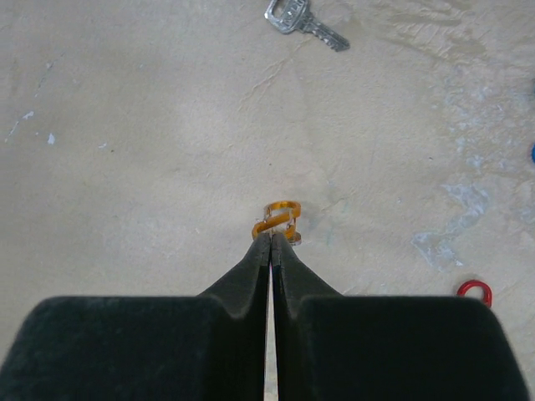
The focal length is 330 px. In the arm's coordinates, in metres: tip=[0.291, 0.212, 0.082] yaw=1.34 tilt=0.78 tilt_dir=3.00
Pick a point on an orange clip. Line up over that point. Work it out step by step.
Orange clip: at (276, 220)
Spot straight below the gripper: (278, 223)
Error right in the picture ~ -0.001 m
Error up in the picture ~ 0.002 m
Picture right, in the arm's axes = (cos(yaw), sin(yaw)) = (cos(1.34), sin(1.34)) = (0.229, 0.973)
Picture up, in the arm's axes = (-sin(yaw), cos(yaw)) = (-0.973, 0.229)
Move = error right * picture right + error up * picture up = -0.001 * (0.229, 0.973) + 0.002 * (-0.973, 0.229) = (-0.002, -0.001) m
New position = tip + move = (0.291, 0.212) + (-0.002, -0.001) = (0.289, 0.211) m
Distance to move = sqrt((-0.002)**2 + (-0.001)**2) = 0.002 m
Lined up before moving (within 0.02 m)? 0.002 < 0.02, so yes
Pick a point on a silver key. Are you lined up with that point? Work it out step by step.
Silver key: at (303, 22)
Spot straight below the gripper: (278, 223)
Error right in the picture ~ 0.014 m
Error up in the picture ~ 0.120 m
Picture right, in the arm's axes = (cos(yaw), sin(yaw)) = (cos(1.34), sin(1.34)) = (0.229, 0.973)
Picture up, in the arm's axes = (-sin(yaw), cos(yaw)) = (-0.973, 0.229)
Move = error right * picture right + error up * picture up = 0.014 * (0.229, 0.973) + 0.120 * (-0.973, 0.229) = (-0.114, 0.041) m
New position = tip + move = (0.291, 0.212) + (-0.114, 0.041) = (0.177, 0.253) m
Distance to move = sqrt((-0.114)**2 + 0.041**2) = 0.121 m
Lined up (within 0.02 m)? 0.121 >= 0.02, so no
